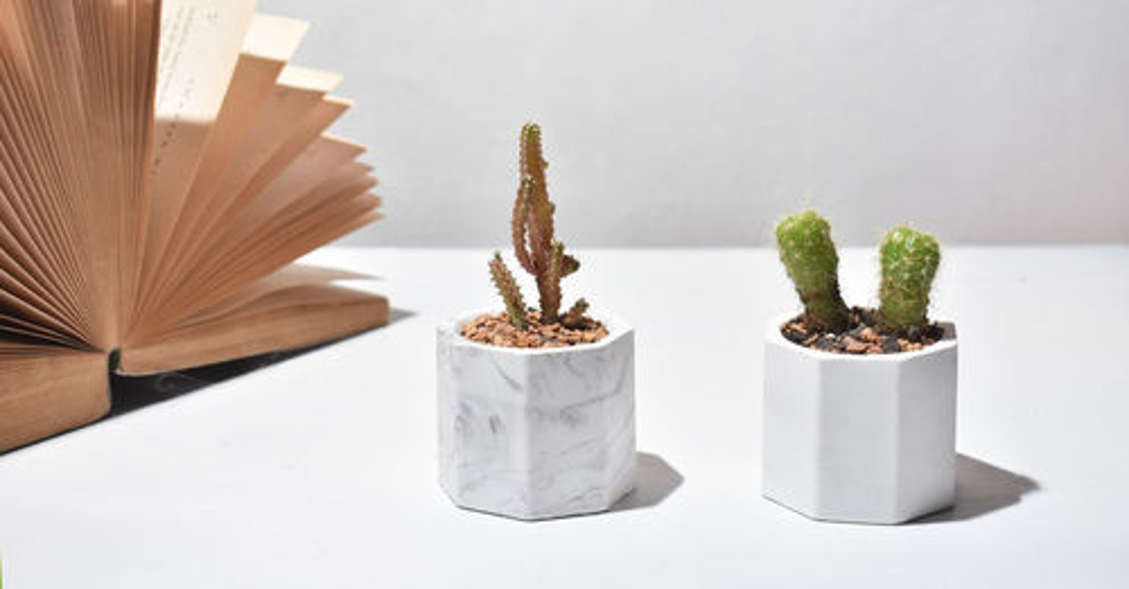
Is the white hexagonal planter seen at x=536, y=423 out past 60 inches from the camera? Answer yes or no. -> no
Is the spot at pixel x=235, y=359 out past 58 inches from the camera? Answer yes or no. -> no
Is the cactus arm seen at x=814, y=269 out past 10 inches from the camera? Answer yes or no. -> yes
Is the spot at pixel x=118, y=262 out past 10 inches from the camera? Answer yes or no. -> yes
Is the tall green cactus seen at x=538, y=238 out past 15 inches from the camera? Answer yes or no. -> yes
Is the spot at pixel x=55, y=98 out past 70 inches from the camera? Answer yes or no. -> no
